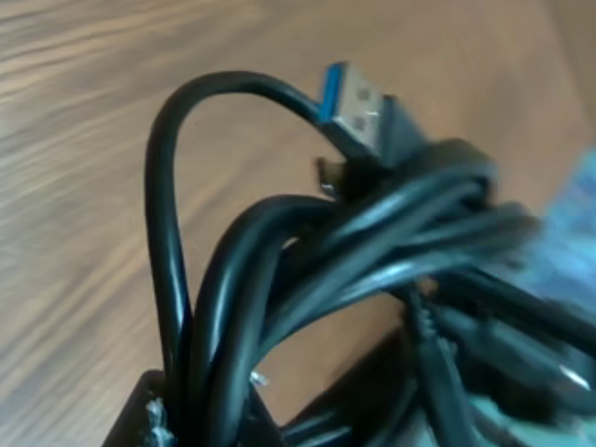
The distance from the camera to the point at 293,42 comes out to 498 mm.
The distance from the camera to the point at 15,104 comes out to 325 mm.
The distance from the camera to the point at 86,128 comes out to 355 mm.
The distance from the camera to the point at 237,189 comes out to 439 mm.
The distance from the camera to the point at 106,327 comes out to 354 mm.
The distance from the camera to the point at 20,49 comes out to 329 mm.
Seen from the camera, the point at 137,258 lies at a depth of 373 mm.
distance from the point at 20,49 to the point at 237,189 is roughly 180 mm
